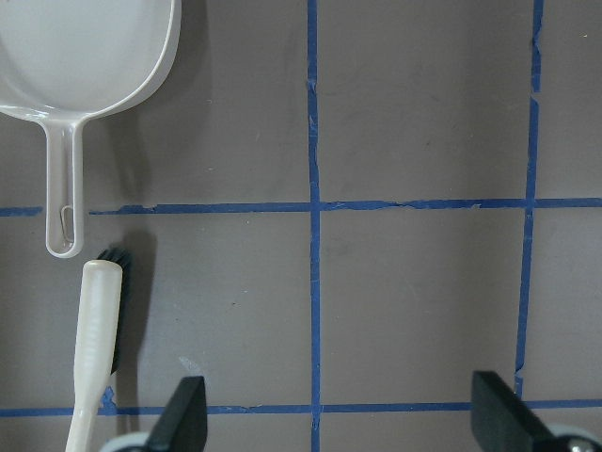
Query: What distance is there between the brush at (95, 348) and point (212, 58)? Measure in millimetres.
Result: 325 millimetres.
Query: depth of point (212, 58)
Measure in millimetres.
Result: 463 millimetres.
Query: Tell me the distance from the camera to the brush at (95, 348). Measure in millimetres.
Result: 449 millimetres.
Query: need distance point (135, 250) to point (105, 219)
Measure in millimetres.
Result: 47 millimetres.
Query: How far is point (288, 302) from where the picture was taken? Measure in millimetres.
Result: 498 millimetres.
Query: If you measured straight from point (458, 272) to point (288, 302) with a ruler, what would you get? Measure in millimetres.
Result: 195 millimetres.
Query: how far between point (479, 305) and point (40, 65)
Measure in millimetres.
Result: 547 millimetres.
